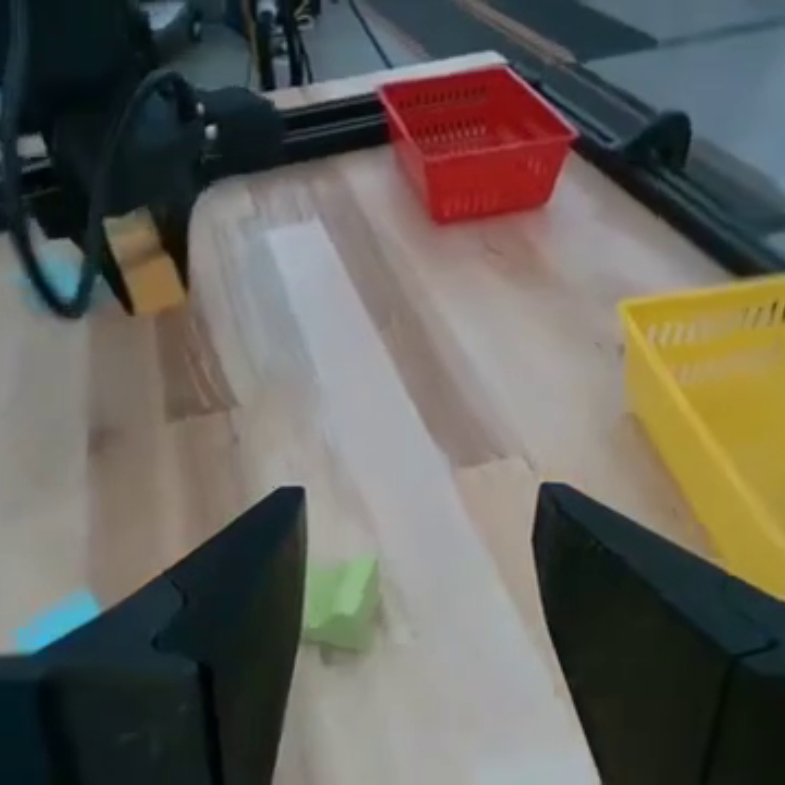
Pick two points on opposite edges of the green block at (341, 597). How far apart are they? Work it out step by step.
True size ~ 3.5 cm
Opposite edges: (339, 645), (344, 560)
Apparent size = sqrt((344 - 339)**2 + (645 - 560)**2) = 85 px
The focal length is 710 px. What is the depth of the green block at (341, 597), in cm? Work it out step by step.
Distance from the camera = focal length * true size / apparent size = 710 * 3.5 / 85 = 29.2 cm
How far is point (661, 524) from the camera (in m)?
0.32
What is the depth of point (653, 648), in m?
0.07
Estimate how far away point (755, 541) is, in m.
0.27
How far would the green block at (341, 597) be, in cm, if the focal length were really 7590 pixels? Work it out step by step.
Distance from the camera = focal length * true size / apparent size = 7590 * 3.5 / 85 = 312.5 cm
